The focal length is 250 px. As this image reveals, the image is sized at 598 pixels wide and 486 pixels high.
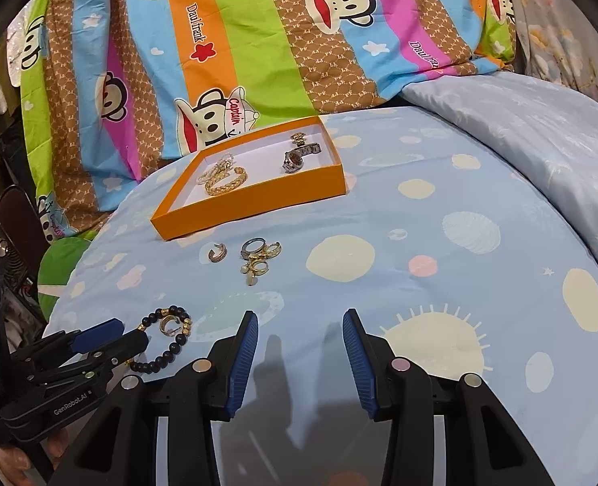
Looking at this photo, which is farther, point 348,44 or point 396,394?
point 348,44

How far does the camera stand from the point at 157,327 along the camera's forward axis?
17.1cm

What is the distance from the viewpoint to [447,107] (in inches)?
11.59

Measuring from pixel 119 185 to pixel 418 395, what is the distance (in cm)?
81.5

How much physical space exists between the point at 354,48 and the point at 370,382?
0.663 meters

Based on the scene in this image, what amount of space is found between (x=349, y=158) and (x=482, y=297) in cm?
21.6

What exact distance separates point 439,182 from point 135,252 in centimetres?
35.6

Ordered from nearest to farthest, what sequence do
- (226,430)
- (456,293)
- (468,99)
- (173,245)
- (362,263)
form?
(226,430), (456,293), (362,263), (173,245), (468,99)

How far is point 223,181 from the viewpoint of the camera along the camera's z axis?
1.076ft

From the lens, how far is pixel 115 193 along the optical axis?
583 millimetres

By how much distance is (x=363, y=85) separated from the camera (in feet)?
1.418

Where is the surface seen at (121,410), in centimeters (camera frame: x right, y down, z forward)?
(-5.4, 4.9, 4.8)

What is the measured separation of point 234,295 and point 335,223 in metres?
0.097

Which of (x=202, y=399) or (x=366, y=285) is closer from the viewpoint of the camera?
(x=202, y=399)

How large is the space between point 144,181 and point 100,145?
25.0 cm

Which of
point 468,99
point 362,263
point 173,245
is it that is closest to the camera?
point 362,263

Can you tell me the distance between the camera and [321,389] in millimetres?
113

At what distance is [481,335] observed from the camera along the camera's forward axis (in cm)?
10.4

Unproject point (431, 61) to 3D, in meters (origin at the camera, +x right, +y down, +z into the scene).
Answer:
(0.321, -0.452, 0.428)

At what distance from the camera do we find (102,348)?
4.57 inches

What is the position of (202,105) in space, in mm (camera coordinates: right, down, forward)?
(-234, -337, 508)

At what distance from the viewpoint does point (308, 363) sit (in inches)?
4.92

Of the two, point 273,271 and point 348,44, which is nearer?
point 273,271
